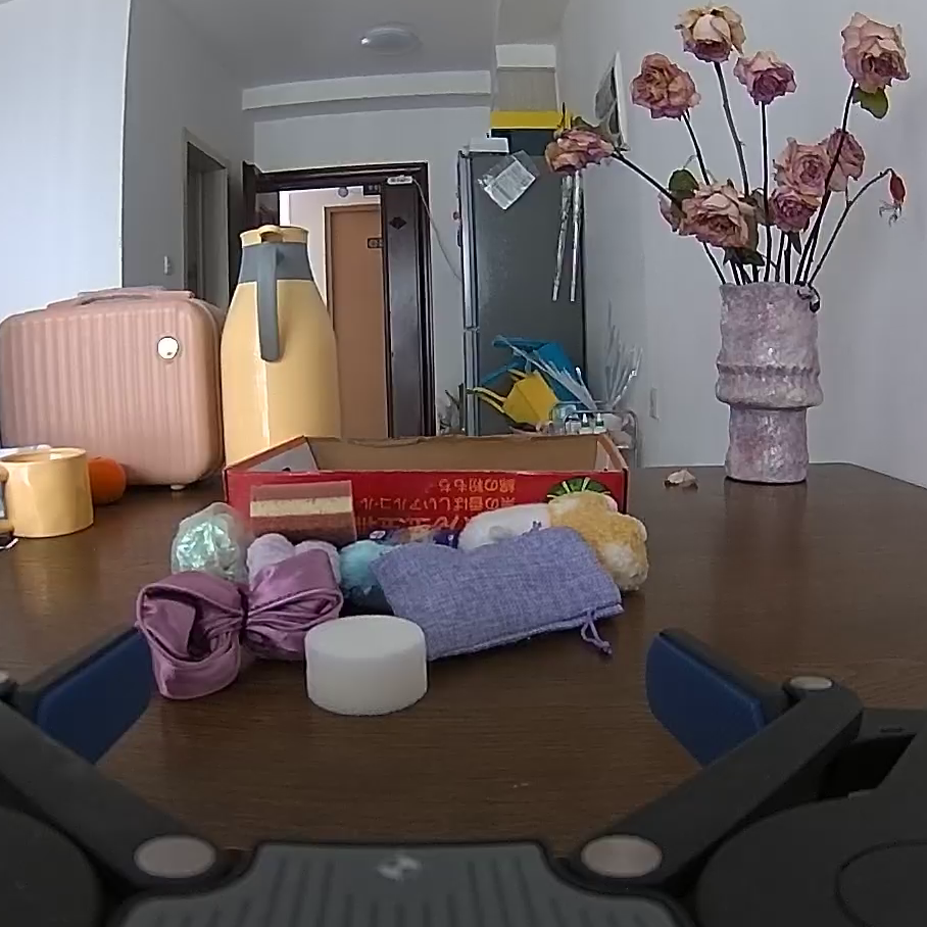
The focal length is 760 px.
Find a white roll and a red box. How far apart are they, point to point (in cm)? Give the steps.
White roll: pixel (362, 665), depth ≈ 33.8 cm
Red box: pixel (397, 481), depth ≈ 58.3 cm
Gap across the image ≈ 7.7 cm
Depth gap = 58.3 - 33.8 = 24.5 cm
Straight-line distance = √(gap across the image² + depth gap²) = √(7.7² + 24.5²) = 25.7 cm
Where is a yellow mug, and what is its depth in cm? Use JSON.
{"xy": [45, 499], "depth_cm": 67.3}
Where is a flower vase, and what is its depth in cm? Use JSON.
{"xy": [766, 324], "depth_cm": 78.9}
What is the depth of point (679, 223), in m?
0.877
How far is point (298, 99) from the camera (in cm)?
452.4
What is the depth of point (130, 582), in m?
0.540
